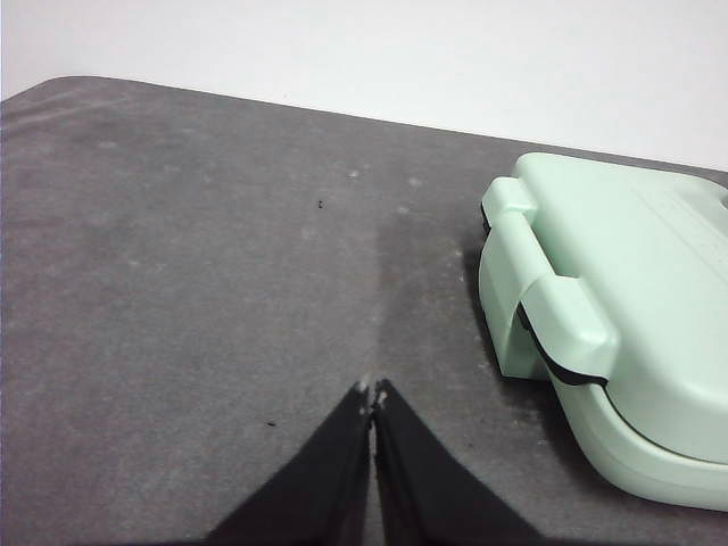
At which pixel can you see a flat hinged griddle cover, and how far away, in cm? (637, 296), 23.5 cm
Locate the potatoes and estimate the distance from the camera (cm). can't see any potatoes
